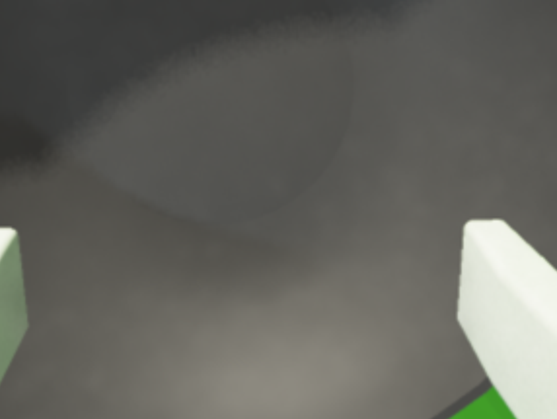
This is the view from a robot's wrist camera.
depth of the bowl at pixel (203, 96)
approximately 0.213 m
From the camera's point of view, is the spot at pixel (445, 258) more than 0.5 m away? True or false?
false
Tell me the distance from the viewpoint to the spot at pixel (326, 246).
approximately 0.226 m
Does the spot at pixel (458, 396) sit beyond the 0.082 m mark from the camera? True or false?
true
The spot at pixel (402, 82) is less than 0.099 m from camera, true? True or false?
false
Is the spot at pixel (205, 195) out past 0.09 m from the camera? True or false?
true
Report the depth value at the spot at pixel (332, 162).
approximately 0.221 m
Compute the norm of the vector from the bowl at pixel (203, 96) to the spot at pixel (326, 246).
approximately 0.054 m
